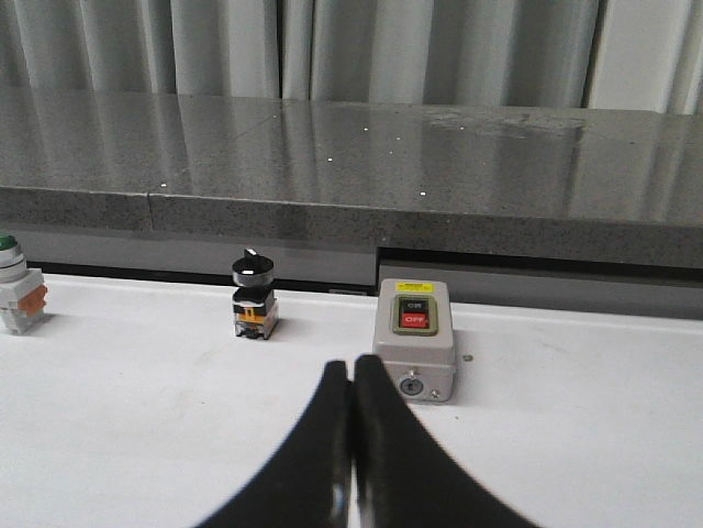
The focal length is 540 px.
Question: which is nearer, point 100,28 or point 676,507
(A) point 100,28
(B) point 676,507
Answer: B

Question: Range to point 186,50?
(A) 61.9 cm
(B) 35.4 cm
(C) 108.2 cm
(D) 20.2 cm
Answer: C

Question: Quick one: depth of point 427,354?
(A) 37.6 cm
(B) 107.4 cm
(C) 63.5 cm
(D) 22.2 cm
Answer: A

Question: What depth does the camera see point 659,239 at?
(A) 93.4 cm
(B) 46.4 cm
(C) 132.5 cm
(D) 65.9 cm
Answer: B

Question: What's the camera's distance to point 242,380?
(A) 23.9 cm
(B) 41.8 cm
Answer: B

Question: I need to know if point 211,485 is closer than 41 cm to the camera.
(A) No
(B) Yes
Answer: B

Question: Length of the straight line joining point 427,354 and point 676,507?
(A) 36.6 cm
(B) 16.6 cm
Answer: B

